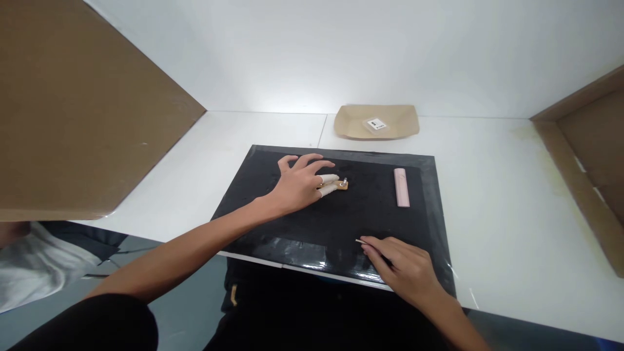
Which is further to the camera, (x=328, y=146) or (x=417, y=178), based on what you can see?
(x=328, y=146)

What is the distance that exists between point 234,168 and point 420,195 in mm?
430

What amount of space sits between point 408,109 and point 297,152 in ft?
0.996

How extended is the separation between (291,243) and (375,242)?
5.85 inches

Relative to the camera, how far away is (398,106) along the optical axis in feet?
1.236

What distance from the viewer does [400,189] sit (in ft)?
0.992

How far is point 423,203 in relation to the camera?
29.7cm

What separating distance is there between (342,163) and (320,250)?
239mm

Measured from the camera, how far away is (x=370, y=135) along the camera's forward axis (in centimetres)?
37.9

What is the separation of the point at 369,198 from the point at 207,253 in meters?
0.287

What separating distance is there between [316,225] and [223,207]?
21.1cm

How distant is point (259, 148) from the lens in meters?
0.409

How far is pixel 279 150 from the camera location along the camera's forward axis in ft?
1.302

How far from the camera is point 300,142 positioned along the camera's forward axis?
1.332ft

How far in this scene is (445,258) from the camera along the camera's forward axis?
0.250 metres

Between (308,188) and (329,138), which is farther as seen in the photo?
(329,138)

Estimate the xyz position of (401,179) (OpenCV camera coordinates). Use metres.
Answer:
(0.172, 0.013, 0.308)

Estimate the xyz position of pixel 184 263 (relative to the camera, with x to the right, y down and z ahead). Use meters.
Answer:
(-0.164, 0.147, 0.193)

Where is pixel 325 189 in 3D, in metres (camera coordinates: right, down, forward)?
(0.019, 0.037, 0.284)

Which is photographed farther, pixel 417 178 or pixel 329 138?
pixel 329 138

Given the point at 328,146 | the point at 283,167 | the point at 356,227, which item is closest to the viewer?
the point at 283,167

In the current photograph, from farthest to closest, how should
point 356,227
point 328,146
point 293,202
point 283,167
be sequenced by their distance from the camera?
point 328,146 > point 356,227 > point 283,167 > point 293,202

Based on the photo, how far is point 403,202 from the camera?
11.32 inches
